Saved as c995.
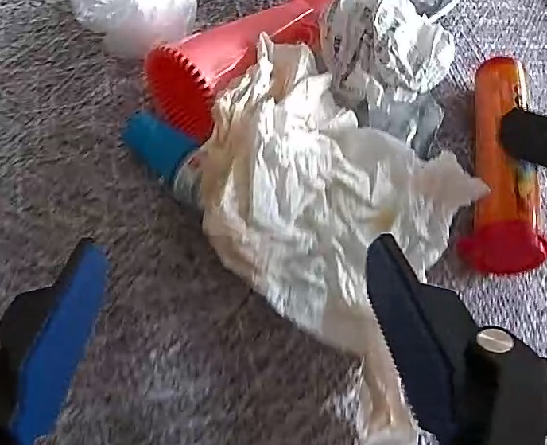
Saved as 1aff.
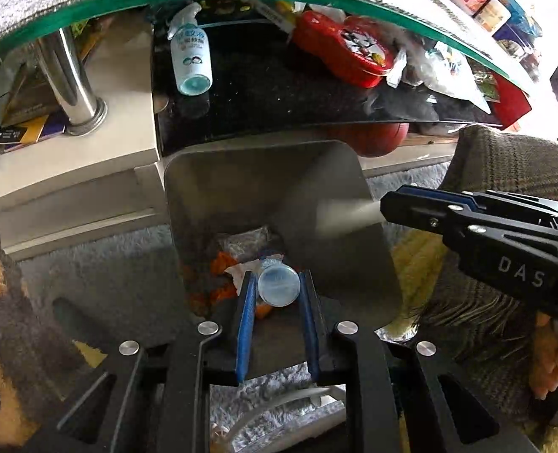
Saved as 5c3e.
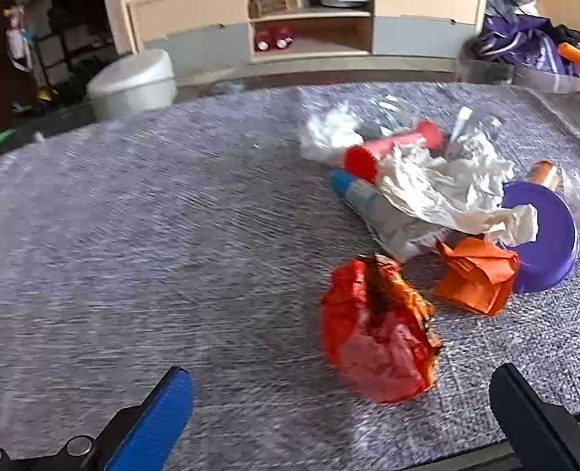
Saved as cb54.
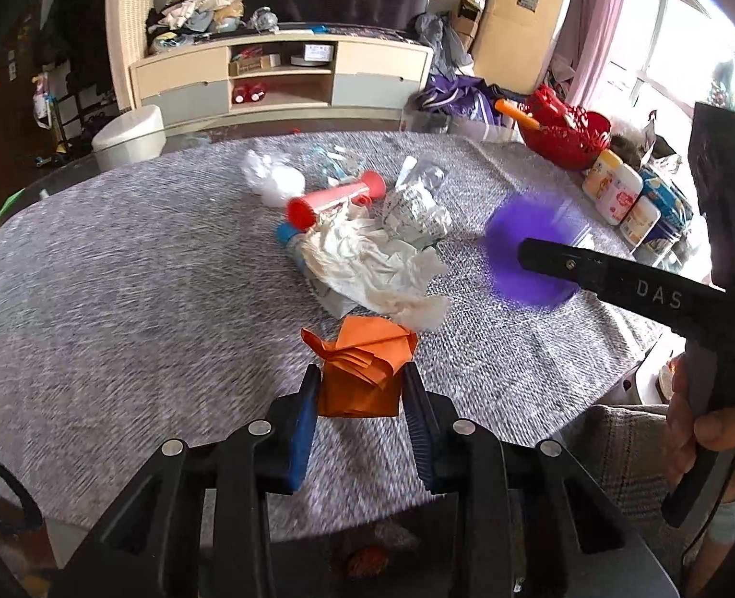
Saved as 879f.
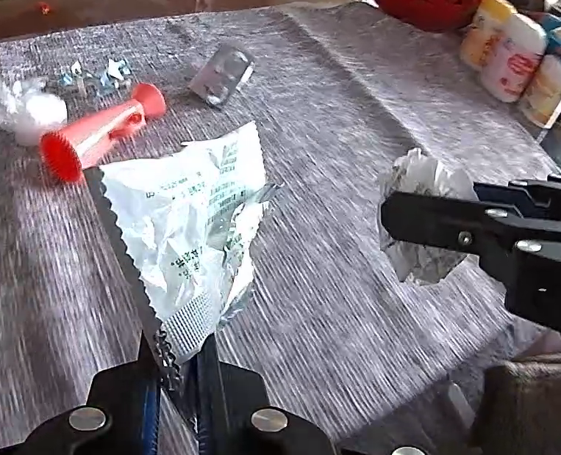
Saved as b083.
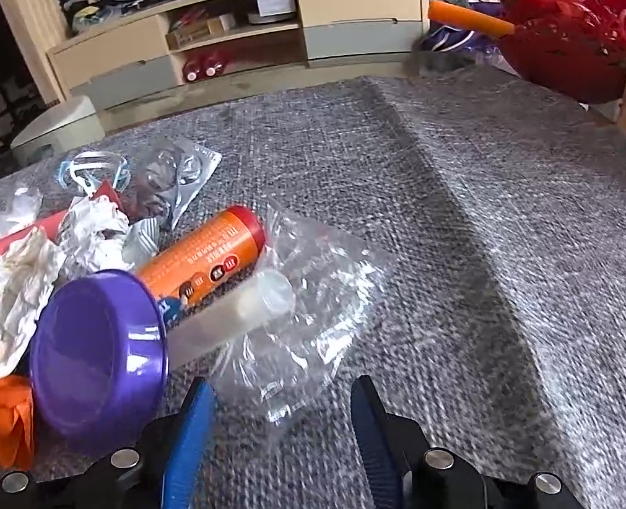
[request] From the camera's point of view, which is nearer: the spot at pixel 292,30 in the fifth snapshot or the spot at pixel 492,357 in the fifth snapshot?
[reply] The spot at pixel 492,357 in the fifth snapshot, it seems.
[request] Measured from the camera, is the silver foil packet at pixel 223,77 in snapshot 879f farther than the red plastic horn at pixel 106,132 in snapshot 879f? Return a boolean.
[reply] True
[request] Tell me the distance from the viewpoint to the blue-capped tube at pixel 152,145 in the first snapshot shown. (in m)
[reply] Approximately 0.158 m.
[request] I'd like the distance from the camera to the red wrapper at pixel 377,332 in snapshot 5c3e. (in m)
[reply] Around 0.149 m.
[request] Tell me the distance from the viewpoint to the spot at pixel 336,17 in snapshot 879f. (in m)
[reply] Somewhere near 0.510 m.
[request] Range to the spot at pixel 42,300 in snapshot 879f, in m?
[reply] About 0.202 m.
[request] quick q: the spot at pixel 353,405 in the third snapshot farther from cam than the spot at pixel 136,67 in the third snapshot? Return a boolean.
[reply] False
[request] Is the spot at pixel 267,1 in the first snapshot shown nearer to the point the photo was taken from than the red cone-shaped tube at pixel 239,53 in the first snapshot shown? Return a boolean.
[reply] False
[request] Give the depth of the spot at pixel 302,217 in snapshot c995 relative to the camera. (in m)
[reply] Roughly 0.138 m from the viewpoint.
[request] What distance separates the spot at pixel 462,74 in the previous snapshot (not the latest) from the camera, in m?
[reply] The spot at pixel 462,74 in the previous snapshot (not the latest) sits about 0.511 m away.
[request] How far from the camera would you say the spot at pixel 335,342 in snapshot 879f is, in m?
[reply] 0.238 m, roughly.
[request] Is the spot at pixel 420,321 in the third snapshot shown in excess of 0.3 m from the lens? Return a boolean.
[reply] False
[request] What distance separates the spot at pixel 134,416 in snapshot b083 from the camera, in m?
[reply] Depth: 0.110 m.
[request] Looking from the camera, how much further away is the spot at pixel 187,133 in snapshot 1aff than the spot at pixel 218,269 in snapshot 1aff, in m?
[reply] Around 0.042 m, I think.
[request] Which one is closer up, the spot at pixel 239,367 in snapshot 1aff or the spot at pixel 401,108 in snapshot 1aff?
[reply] The closer one is the spot at pixel 239,367 in snapshot 1aff.
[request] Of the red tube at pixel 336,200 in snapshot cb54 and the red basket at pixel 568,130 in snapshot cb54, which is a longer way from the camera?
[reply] the red basket
